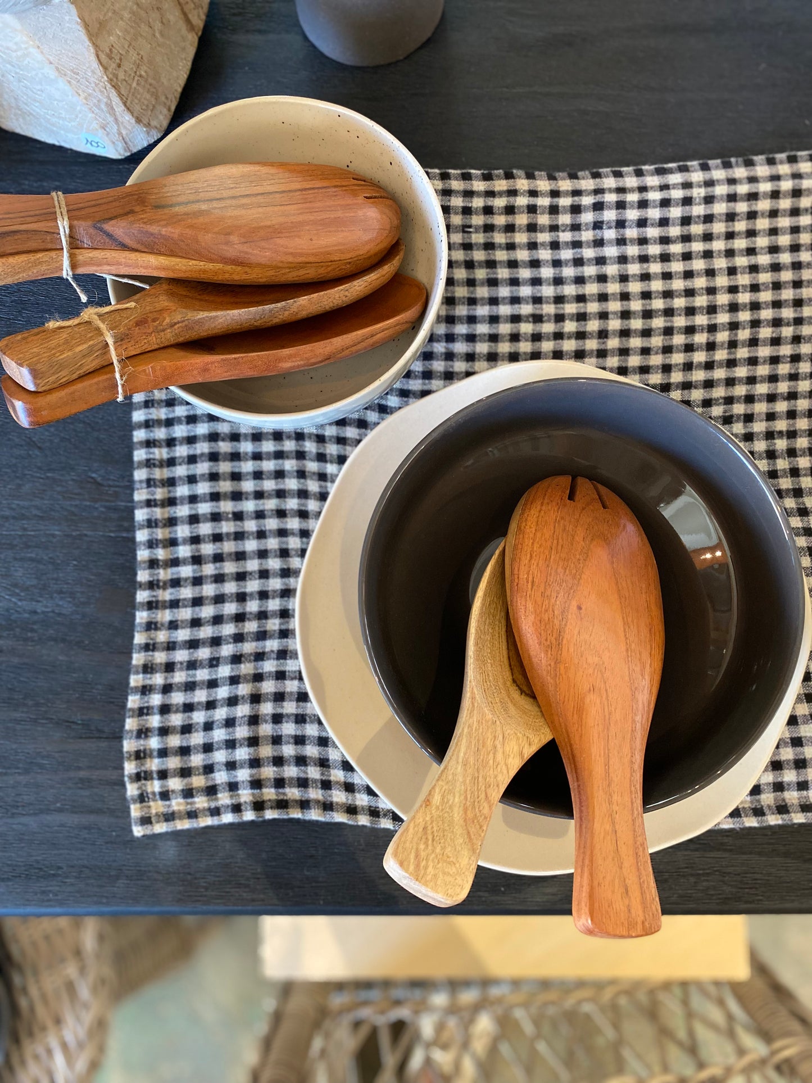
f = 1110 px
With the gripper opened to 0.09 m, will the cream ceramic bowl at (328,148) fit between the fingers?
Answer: No.
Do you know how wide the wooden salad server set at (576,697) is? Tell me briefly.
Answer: 0.102 m wide.
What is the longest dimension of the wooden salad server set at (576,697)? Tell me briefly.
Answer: I make the wooden salad server set at (576,697) about 0.246 m.
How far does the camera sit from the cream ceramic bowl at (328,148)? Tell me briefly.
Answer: 0.702 m or so.
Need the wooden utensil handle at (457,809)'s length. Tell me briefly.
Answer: It's 0.098 m long.
